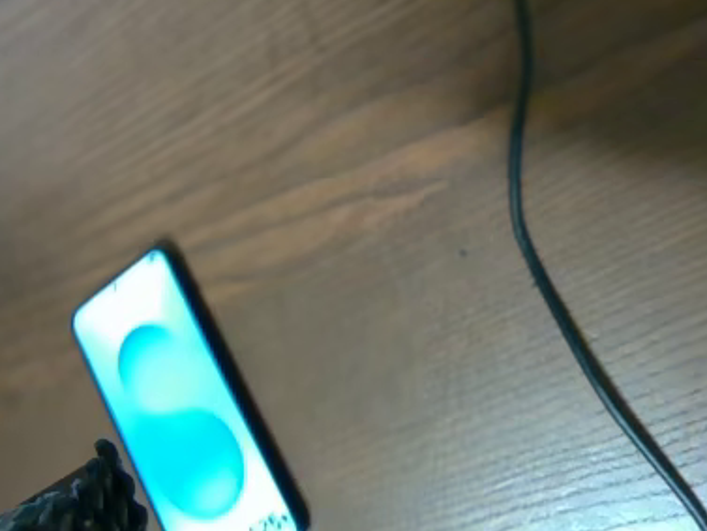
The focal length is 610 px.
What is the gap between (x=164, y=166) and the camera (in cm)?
32.3

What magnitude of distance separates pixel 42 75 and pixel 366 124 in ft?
0.667

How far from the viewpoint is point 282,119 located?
29.4 cm

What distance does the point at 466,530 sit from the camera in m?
0.251

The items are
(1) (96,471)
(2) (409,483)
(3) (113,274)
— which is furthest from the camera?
(3) (113,274)

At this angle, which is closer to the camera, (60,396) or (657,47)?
(657,47)

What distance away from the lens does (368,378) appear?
272 millimetres

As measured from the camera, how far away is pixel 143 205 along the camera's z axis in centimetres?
32.8

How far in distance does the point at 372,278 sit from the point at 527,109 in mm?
98

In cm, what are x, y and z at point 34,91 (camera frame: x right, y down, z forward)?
(-17.8, -9.8, 36.2)

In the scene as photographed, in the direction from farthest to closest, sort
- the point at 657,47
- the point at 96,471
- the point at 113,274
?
the point at 113,274 > the point at 657,47 > the point at 96,471

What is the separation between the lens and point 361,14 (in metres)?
0.278

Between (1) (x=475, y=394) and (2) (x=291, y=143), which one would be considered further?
(2) (x=291, y=143)

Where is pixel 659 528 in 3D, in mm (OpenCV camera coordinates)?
(117, 100, 219)

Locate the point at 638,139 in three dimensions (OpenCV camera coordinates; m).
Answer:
(0.111, -0.049, 0.226)

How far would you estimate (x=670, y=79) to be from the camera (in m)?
0.222

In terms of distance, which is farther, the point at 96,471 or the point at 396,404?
the point at 396,404

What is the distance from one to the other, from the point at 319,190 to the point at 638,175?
13.8 centimetres

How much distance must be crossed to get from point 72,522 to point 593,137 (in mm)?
217

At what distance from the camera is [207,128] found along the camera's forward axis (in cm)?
31.2

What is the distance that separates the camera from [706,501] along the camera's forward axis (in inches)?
8.34

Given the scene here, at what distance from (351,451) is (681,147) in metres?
0.187

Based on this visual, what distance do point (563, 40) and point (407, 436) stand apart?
17.8cm
